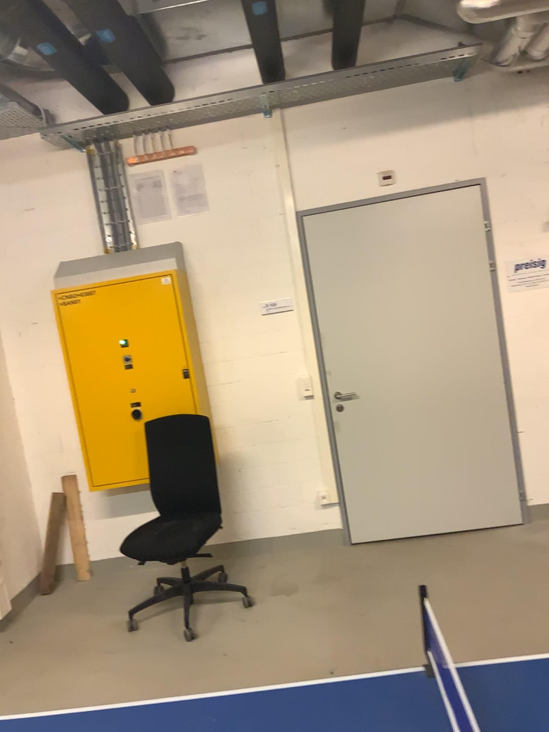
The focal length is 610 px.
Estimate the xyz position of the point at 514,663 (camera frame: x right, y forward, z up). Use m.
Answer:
(0.55, 1.38, -0.69)

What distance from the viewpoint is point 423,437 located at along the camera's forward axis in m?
4.00

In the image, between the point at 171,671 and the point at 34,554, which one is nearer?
the point at 171,671

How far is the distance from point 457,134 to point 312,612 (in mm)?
2988

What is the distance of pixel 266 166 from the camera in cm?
395

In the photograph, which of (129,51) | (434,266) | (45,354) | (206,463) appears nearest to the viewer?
(129,51)

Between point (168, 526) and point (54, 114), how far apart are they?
2.70 metres

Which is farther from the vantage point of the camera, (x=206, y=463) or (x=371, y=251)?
(x=371, y=251)

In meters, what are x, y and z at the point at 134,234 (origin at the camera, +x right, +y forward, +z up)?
(-0.92, 4.04, 0.82)

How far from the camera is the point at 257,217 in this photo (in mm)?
3975

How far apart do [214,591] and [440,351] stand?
80.9 inches

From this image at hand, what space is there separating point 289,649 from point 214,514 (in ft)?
2.89

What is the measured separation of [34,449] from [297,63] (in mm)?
3097

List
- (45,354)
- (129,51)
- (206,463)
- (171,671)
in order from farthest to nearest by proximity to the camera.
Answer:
(45,354) → (206,463) → (129,51) → (171,671)

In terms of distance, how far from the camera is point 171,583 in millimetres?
3854

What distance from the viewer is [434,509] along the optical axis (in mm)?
4035

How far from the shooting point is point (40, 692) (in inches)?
113

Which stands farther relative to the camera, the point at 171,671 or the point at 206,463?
the point at 206,463

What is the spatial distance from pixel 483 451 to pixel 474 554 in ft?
2.21

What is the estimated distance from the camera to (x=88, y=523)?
423cm

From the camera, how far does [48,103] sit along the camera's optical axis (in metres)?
3.88

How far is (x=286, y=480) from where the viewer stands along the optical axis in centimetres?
411

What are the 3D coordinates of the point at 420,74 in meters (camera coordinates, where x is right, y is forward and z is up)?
(0.86, 3.56, 1.66)
